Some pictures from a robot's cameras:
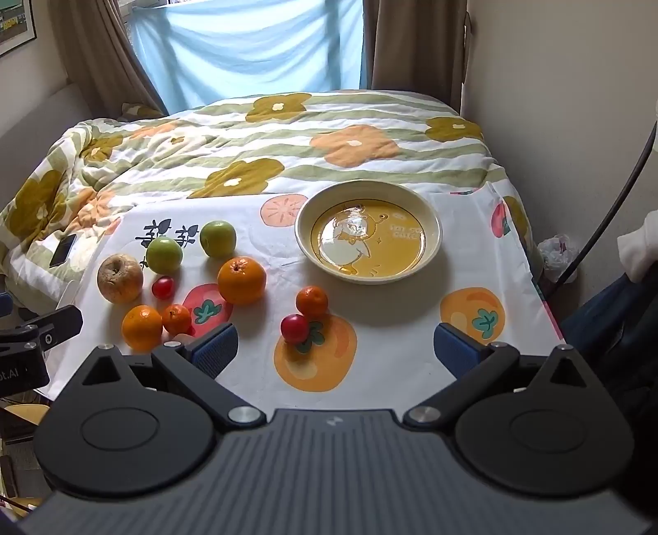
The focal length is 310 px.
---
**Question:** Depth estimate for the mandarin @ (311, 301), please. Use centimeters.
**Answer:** Close to 33.8 centimetres.

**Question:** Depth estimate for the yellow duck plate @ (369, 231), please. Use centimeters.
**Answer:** Roughly 43.6 centimetres.

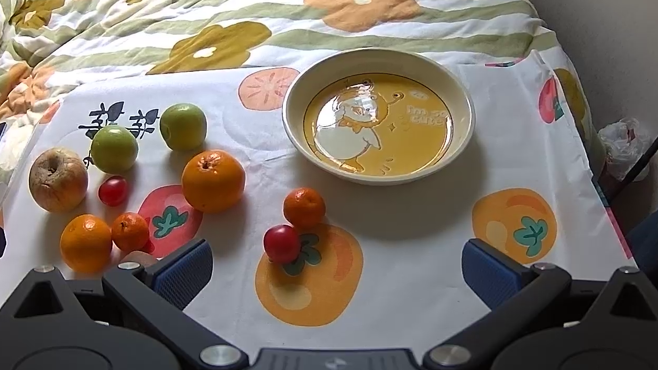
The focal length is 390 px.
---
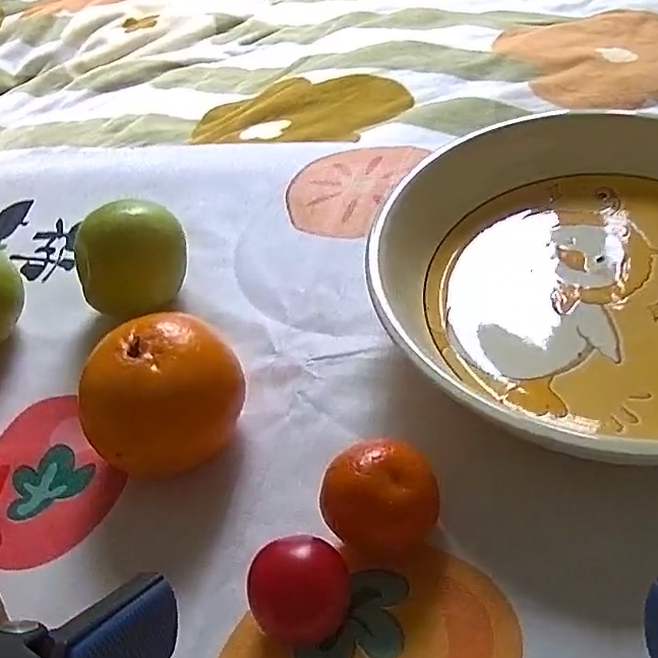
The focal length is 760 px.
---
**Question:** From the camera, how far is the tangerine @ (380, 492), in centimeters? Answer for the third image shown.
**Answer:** About 22.5 centimetres.

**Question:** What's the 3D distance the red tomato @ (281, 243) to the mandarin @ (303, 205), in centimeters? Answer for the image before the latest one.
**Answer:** Close to 3.9 centimetres.

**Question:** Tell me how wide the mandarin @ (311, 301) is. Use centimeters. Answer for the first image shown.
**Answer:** Somewhere near 3.7 centimetres.

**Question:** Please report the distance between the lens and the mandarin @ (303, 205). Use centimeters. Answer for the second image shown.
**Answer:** Maybe 33.1 centimetres.

